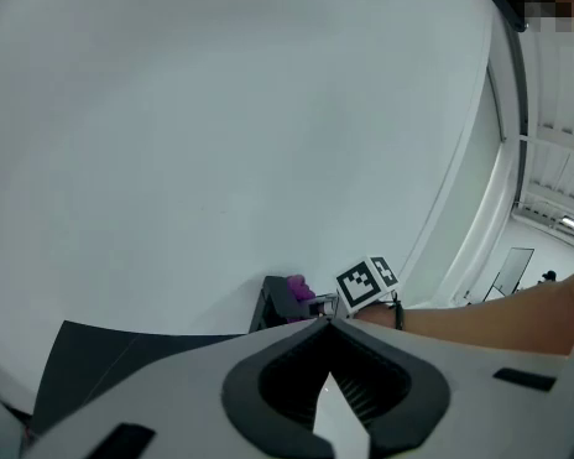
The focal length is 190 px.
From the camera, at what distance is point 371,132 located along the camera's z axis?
0.34 meters

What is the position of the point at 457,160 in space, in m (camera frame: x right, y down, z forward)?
(0.634, -0.274, 0.503)

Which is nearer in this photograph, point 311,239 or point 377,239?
point 311,239

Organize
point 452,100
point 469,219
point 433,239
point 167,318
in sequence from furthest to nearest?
point 469,219 > point 433,239 > point 452,100 > point 167,318

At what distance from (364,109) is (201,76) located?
11.58 inches

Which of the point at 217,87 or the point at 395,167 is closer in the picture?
the point at 217,87

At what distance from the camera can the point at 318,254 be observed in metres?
0.41

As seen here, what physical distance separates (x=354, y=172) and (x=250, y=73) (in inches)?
10.39

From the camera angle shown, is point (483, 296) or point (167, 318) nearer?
point (167, 318)

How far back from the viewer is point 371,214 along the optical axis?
0.43 m

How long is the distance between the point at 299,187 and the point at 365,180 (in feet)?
0.53

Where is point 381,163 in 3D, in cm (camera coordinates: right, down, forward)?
(21.5, -15.6, 38.3)

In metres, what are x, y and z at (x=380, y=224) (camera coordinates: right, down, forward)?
(0.250, -0.014, 0.460)

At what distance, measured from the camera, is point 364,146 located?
1.143 ft

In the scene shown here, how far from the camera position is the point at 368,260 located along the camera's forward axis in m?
0.25

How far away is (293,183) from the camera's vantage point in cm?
32.9

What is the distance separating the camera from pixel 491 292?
2.29m

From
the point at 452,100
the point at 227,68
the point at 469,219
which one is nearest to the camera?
the point at 227,68

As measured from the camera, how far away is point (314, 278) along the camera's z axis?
43.8 centimetres

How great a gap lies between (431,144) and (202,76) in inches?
23.07

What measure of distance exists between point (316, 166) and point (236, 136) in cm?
14.5

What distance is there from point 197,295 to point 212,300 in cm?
3.1

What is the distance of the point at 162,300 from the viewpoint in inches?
12.43
